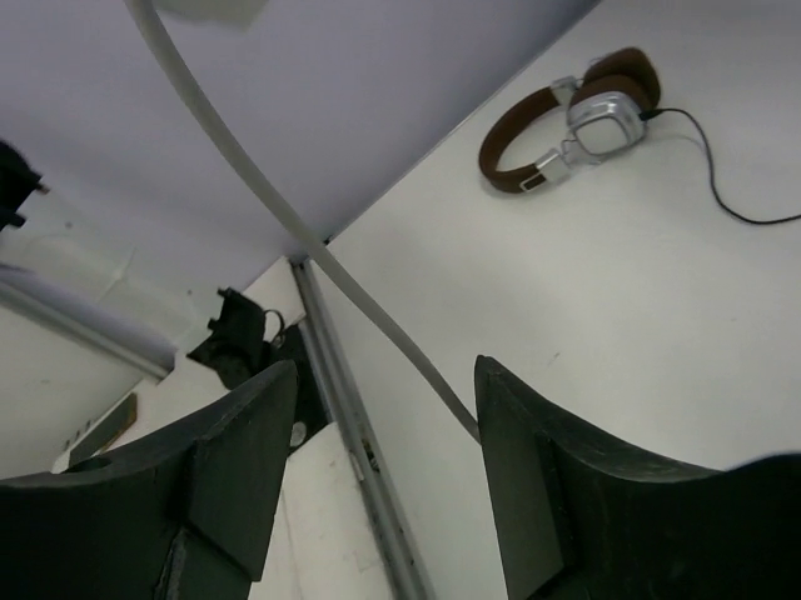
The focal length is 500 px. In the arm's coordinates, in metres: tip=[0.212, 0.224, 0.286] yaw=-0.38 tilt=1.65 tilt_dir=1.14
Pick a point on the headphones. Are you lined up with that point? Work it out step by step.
Headphones: pixel (618, 88)
Spot straight below the gripper: (626, 584)
Offset right in the picture: about 0.144 m
Offset up in the picture: about 0.388 m
Picture right, in the arm's axes = (cos(yaw), sin(yaw)) = (cos(-0.38), sin(-0.38)) = (0.929, -0.371)
Picture up, in the arm's axes = (-sin(yaw), cos(yaw)) = (0.371, 0.929)
Move = offset right * picture right + offset up * picture up = 0.144 * (0.929, -0.371) + 0.388 * (0.371, 0.929) = (0.278, 0.307) m
Goal = tip + move = (0.212, 0.224) + (0.278, 0.307) = (0.490, 0.531) m
Length of the move = sqrt(0.278^2 + 0.307^2) = 0.414 m
Lined up (within 0.02 m)? 0.414 >= 0.02, so no
